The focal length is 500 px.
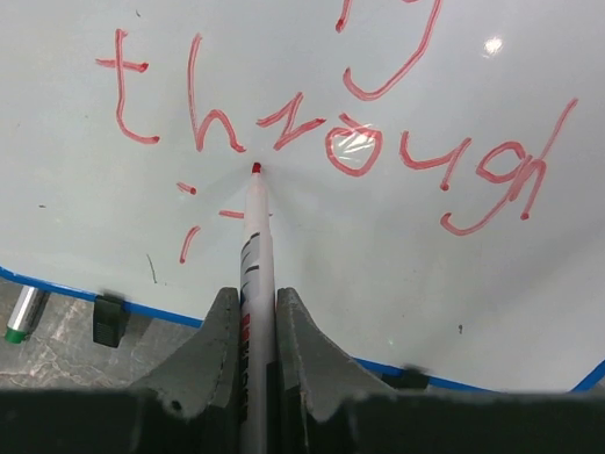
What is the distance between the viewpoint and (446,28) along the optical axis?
0.491 feet

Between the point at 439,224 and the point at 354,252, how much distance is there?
35mm

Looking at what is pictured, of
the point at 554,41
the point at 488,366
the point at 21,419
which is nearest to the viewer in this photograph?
the point at 21,419

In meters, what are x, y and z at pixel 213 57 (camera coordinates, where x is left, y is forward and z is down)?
(0.029, 0.161, -0.054)

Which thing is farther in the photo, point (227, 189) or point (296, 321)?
point (227, 189)

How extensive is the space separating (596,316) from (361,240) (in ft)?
0.34

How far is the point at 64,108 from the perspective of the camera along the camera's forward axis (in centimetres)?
17.6

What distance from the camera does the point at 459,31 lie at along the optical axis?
0.492ft

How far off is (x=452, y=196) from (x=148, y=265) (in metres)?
0.13

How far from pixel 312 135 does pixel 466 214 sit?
64 millimetres

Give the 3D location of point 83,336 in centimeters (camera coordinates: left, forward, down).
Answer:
(11.9, 26.2, 5.9)

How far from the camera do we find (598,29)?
0.15 metres

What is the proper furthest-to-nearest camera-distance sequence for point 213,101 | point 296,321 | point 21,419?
point 213,101
point 296,321
point 21,419

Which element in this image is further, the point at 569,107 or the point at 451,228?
the point at 451,228

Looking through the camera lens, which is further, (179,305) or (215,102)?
(179,305)

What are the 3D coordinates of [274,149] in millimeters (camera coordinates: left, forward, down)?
(10, 179, -28)

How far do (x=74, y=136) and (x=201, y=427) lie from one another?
15.8 cm

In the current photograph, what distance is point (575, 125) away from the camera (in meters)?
0.16

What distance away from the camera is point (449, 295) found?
8.41 inches

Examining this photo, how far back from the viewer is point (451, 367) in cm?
24.2

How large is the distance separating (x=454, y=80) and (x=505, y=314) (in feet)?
0.35

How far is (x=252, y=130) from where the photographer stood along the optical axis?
17.6 centimetres

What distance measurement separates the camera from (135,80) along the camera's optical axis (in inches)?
6.60
